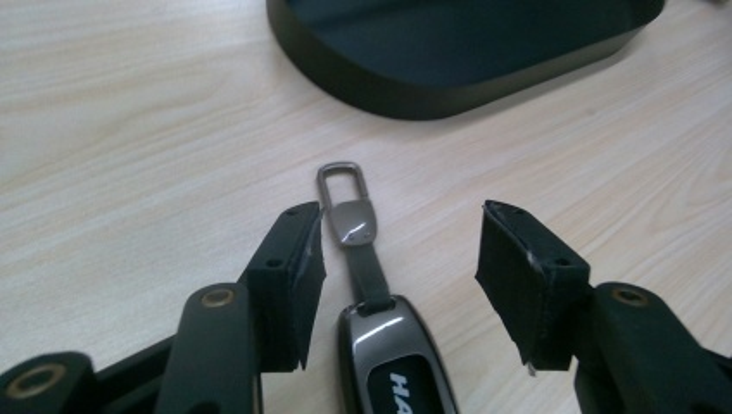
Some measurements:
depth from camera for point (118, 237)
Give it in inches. 5.8
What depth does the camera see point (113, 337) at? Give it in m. 0.134
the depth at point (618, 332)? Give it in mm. 60
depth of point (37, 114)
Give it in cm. 15.7
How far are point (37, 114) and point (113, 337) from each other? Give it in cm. 10.1
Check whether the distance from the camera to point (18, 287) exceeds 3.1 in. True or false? true
